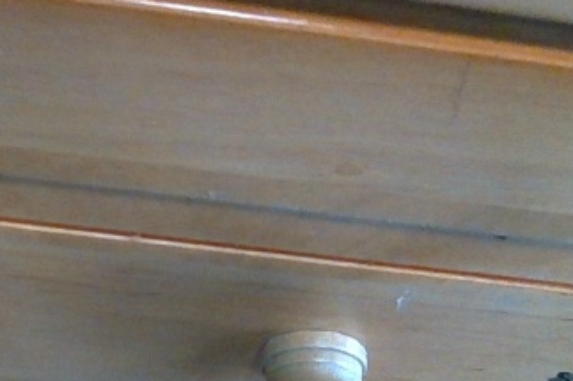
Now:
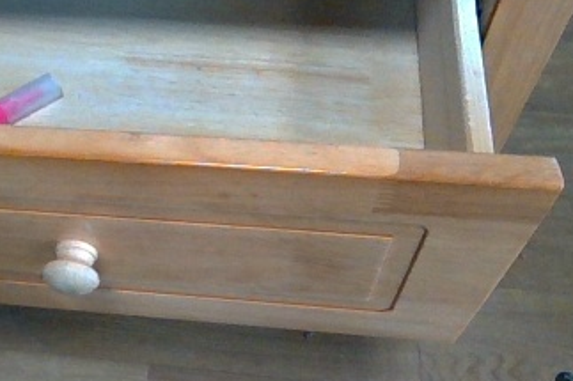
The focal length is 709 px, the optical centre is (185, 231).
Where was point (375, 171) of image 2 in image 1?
out of view
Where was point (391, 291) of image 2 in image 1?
out of view
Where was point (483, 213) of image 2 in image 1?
out of view
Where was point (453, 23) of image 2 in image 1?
out of view
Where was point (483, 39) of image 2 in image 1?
out of view
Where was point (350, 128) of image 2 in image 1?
out of view
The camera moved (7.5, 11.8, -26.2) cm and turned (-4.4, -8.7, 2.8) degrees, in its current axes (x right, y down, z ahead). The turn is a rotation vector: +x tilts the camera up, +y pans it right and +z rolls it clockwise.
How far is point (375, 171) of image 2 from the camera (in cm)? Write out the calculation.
Same point in image 1: out of view, so can't triangulate
Depth by eye ≈ 24.0 cm
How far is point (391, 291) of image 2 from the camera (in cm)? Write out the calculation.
Same point in image 1: out of view, so can't triangulate
Depth by eye ≈ 31.2 cm
